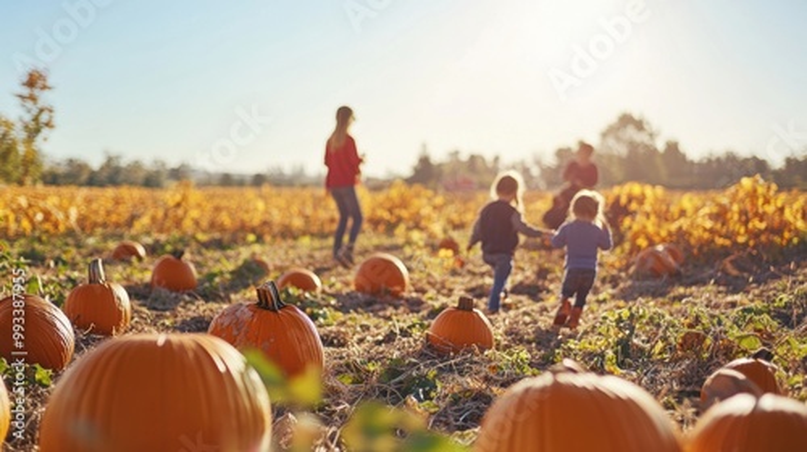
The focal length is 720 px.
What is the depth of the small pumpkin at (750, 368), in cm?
316.4
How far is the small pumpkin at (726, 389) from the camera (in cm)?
278.7
